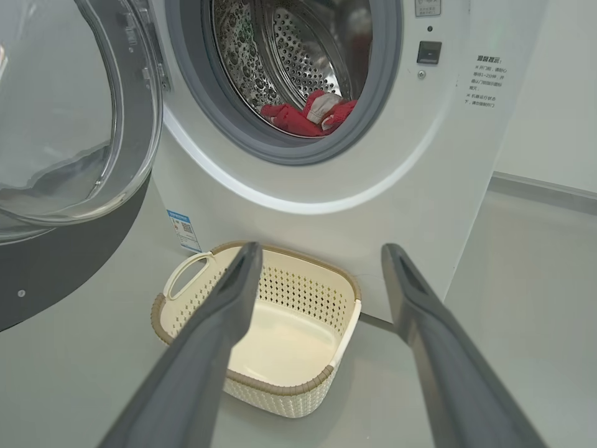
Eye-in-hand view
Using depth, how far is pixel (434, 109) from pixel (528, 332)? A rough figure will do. About 47 cm
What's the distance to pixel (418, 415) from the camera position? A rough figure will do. About 43 cm
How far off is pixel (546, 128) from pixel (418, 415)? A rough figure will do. About 75 cm
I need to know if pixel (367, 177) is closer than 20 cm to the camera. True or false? False
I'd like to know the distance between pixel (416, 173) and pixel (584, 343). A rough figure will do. About 48 cm
